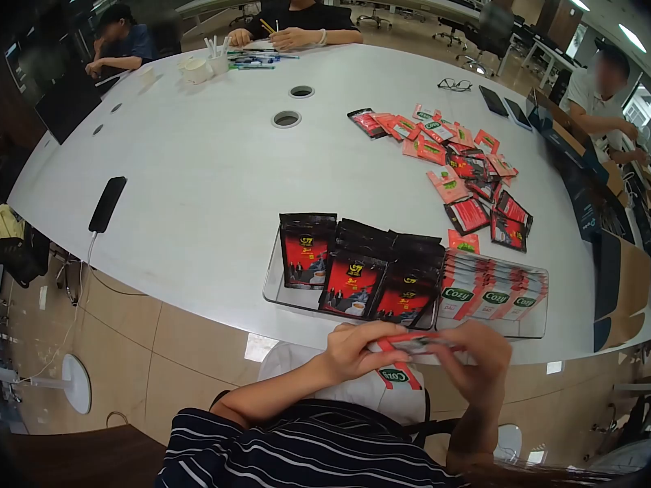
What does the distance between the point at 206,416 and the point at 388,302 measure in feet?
0.91

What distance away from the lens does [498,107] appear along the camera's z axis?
0.57m

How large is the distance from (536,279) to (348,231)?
0.986 ft

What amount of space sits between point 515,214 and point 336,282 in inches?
15.79

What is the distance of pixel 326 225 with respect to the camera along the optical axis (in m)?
0.29

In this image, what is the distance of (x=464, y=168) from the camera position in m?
0.43

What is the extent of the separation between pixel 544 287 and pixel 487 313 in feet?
0.35

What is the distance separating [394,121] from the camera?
18.80 inches

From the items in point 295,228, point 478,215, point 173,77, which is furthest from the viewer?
point 173,77

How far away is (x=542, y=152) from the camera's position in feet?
1.66

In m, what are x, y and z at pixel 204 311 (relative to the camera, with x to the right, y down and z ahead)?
(-0.182, 0.102, 0.336)

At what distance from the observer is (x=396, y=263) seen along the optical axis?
10.90 inches

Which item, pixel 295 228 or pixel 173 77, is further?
pixel 173 77

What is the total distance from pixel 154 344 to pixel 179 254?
1005 mm

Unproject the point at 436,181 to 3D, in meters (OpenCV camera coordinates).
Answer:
(0.207, -0.117, 0.423)

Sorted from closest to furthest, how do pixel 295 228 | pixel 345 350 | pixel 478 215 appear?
1. pixel 345 350
2. pixel 295 228
3. pixel 478 215

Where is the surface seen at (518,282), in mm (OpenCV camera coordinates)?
(275, 56, 275)

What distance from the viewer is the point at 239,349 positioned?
0.97 meters

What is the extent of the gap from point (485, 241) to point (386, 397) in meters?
0.37

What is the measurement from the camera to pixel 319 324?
33.5 cm

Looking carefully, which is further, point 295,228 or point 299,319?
point 299,319

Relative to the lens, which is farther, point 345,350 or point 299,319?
point 299,319

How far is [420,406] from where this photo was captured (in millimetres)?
431
